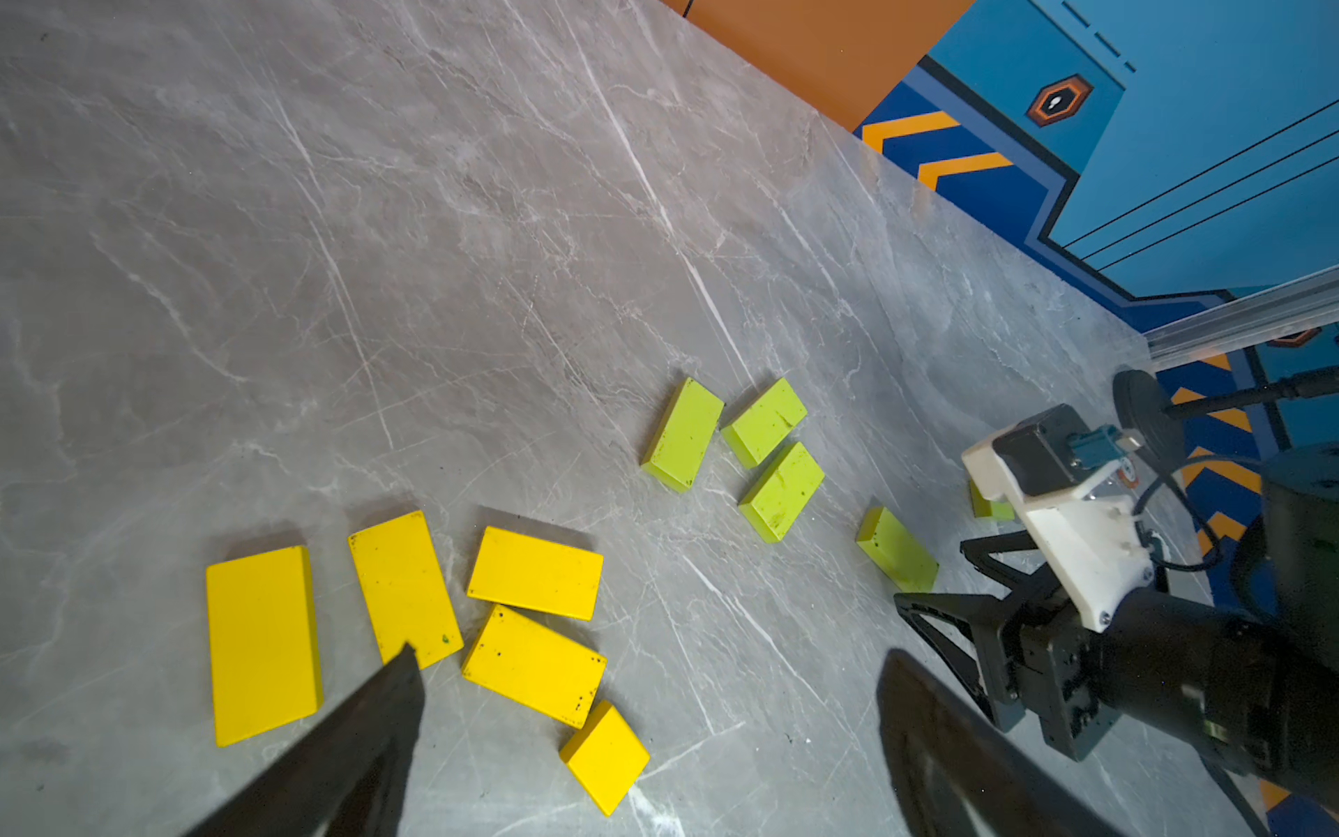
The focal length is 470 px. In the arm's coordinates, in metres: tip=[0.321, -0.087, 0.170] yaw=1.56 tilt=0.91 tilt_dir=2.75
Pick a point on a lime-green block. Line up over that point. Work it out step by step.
Lime-green block: at (774, 503)
Where the gripper would land: (522, 631)
Error right in the picture ≈ 0.148 m
Error up in the picture ≈ 0.065 m
Picture right, in the arm's axes = (cos(yaw), sin(yaw)) = (cos(1.56), sin(1.56)) = (0.011, 1.000)
Picture up, in the arm's axes = (-sin(yaw), cos(yaw)) = (-1.000, 0.011)
Move = error right × picture right + error up × picture up = 0.148 × (0.011, 1.000) + 0.065 × (-1.000, 0.011) = (-0.063, 0.149) m
Target = tip + move = (0.321, -0.087) + (-0.063, 0.149) = (0.258, 0.062) m
Length of the move = √((-0.063)² + 0.149²) = 0.162 m
Lined up before moving (within 0.02 m)? 0.162 ≥ 0.02, so no
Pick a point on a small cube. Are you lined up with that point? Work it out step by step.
Small cube: at (607, 757)
Where the gripper would land: (522, 631)
Error right in the picture ≈ 0.044 m
Error up in the picture ≈ -0.051 m
Picture right, in the arm's axes = (cos(yaw), sin(yaw)) = (cos(1.56), sin(1.56)) = (0.011, 1.000)
Picture up, in the arm's axes = (-sin(yaw), cos(yaw)) = (-1.000, 0.011)
Move = error right × picture right + error up × picture up = 0.044 × (0.011, 1.000) + (-0.051) × (-1.000, 0.011) = (0.051, 0.043) m
Target = tip + move = (0.321, -0.087) + (0.051, 0.043) = (0.372, -0.044) m
Length of the move = √(0.051² + 0.043²) = 0.067 m
Lined up (within 0.02 m)? 0.067 ≥ 0.02, so no
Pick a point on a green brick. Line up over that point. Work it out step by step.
Green brick: at (774, 413)
Where the gripper would land: (522, 631)
Error right in the picture ≈ 0.153 m
Error up in the picture ≈ 0.121 m
Picture right, in the arm's axes = (cos(yaw), sin(yaw)) = (cos(1.56), sin(1.56)) = (0.011, 1.000)
Picture up, in the arm's axes = (-sin(yaw), cos(yaw)) = (-1.000, 0.011)
Move = error right × picture right + error up × picture up = 0.153 × (0.011, 1.000) + 0.121 × (-1.000, 0.011) = (-0.119, 0.154) m
Target = tip + move = (0.321, -0.087) + (-0.119, 0.154) = (0.202, 0.067) m
Length of the move = √((-0.119)² + 0.154²) = 0.195 m
Lined up before moving (within 0.02 m)? 0.195 ≥ 0.02, so no
